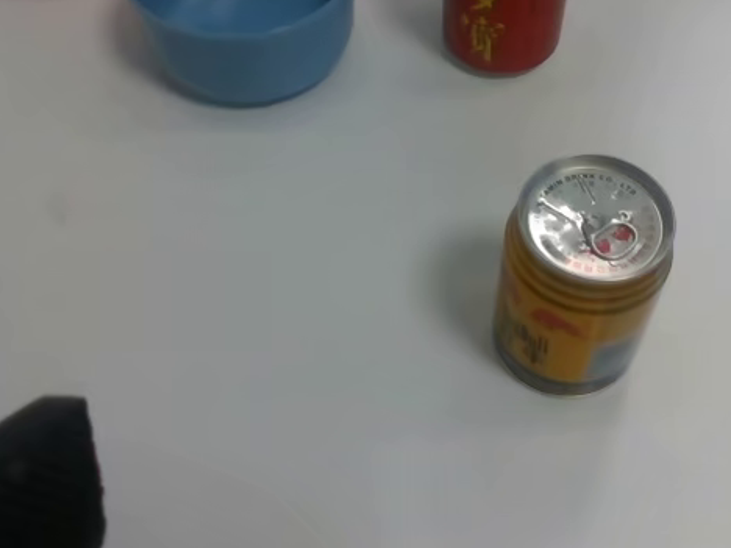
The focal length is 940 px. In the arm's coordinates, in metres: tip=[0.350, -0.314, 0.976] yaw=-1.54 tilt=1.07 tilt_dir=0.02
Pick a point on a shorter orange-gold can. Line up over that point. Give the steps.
Shorter orange-gold can: at (586, 275)
Going straight down, the gripper lands: below the picture
Error right in the picture ≈ 0.041 m
Error up in the picture ≈ 0.146 m
Picture right, in the arm's axes = (cos(yaw), sin(yaw)) = (cos(-1.54), sin(-1.54)) = (0.031, -1.000)
Picture up, in the arm's axes = (-sin(yaw), cos(yaw)) = (1.000, 0.031)
Move = error right × picture right + error up × picture up = 0.041 × (0.031, -1.000) + 0.146 × (1.000, 0.031) = (0.147, -0.036) m
Goal = tip + move = (0.350, -0.314) + (0.147, -0.036) = (0.497, -0.350) m
Distance to move = √(0.147² + (-0.036)²) = 0.151 m
Lined up to begin with (within 0.02 m)? 0.151 ≥ 0.02, so no
